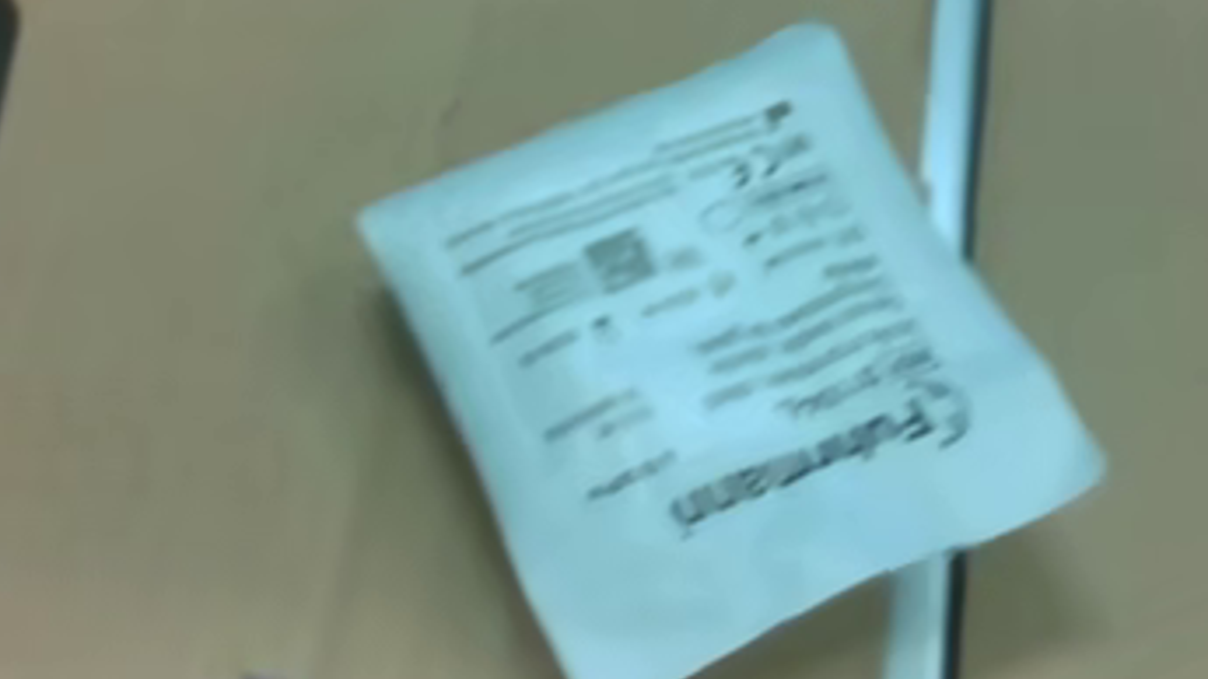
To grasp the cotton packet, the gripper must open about 7.0 cm.
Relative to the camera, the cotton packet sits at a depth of 28.1 cm.
